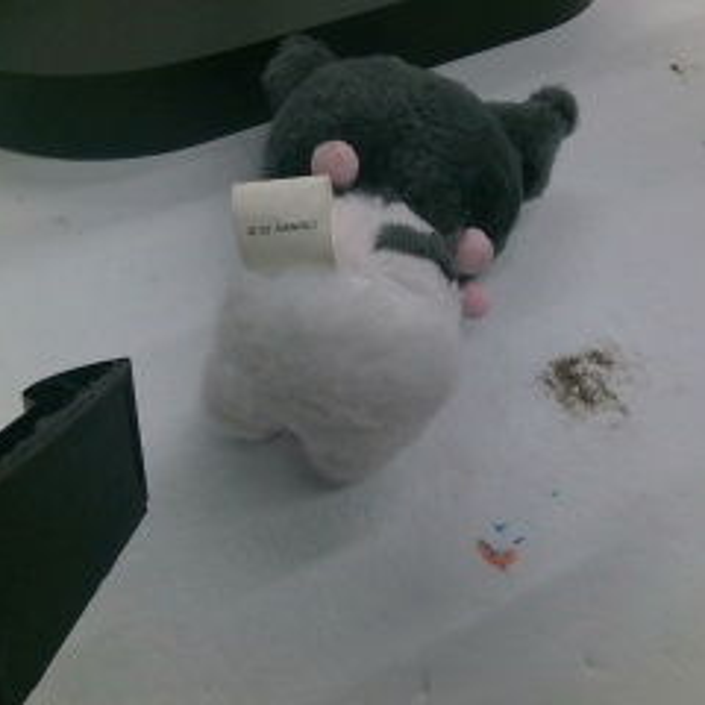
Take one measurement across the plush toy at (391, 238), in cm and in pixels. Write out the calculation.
Physical size: about 9.3 cm
Opposite edges: (344, 478), (425, 72)
Size in the image = sqrt((425 - 344)^2 + (478 - 72)^2) = 414 px
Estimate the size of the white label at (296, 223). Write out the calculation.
Physical size: about 1.6 cm
Opposite edges: (236, 227), (330, 222)
Size in the image = sqrt((330 - 236)^2 + (227 - 222)^2) = 94 px
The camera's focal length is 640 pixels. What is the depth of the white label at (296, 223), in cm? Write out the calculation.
Distance = focal length * physical size / size in the image = 640 * 1.6 / 94 = 10.9 cm
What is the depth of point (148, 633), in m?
0.128
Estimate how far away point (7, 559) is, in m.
0.062
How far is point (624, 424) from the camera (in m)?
0.162
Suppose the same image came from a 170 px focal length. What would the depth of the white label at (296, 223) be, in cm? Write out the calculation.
Distance = focal length * physical size / size in the image = 170 * 1.6 / 94 = 2.9 cm
